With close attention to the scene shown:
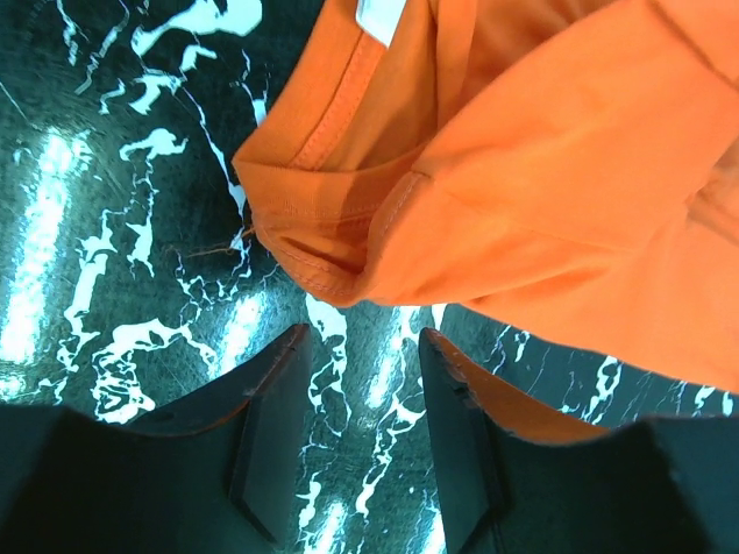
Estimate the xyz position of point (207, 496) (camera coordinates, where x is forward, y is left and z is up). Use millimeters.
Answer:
(60, 22, -30)

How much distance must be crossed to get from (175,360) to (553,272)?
176mm

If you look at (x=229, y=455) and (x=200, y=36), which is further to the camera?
(x=200, y=36)

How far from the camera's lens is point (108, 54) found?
15.7 cm

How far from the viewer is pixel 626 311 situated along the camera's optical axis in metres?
0.279

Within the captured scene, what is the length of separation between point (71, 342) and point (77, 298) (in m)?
0.018

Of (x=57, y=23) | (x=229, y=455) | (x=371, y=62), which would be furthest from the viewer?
(x=371, y=62)

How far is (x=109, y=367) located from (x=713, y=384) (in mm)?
434

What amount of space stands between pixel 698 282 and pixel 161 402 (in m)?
0.348

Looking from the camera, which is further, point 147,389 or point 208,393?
point 147,389

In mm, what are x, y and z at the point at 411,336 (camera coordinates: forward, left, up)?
(240, -22, -32)

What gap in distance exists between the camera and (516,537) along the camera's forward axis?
0.063 metres

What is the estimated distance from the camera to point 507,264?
19.7cm

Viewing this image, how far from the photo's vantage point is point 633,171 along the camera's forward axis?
0.659 ft

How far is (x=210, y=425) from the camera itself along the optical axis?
67mm

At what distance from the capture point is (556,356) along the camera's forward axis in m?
0.289

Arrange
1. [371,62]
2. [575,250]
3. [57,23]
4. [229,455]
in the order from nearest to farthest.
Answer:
[229,455] < [57,23] < [371,62] < [575,250]

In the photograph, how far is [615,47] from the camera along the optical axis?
176 mm

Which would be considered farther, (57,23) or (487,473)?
(57,23)

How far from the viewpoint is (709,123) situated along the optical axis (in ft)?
0.644

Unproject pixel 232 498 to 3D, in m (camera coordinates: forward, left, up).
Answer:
(0.069, 0.021, -0.034)

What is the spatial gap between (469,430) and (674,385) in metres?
0.356

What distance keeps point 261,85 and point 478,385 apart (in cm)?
14.6
